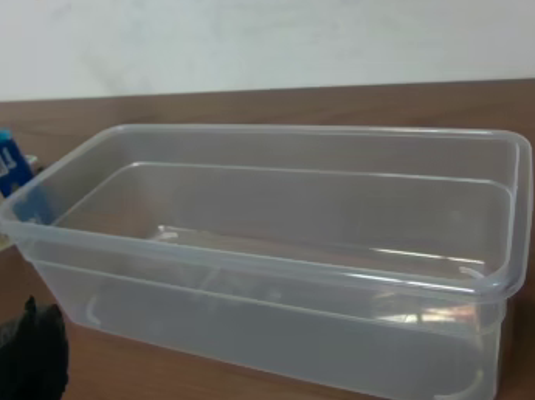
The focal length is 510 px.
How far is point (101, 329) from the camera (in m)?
0.345
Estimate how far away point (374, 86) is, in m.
0.634
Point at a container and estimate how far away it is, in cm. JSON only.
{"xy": [345, 300], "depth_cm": 22.6}
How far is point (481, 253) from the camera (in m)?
0.334
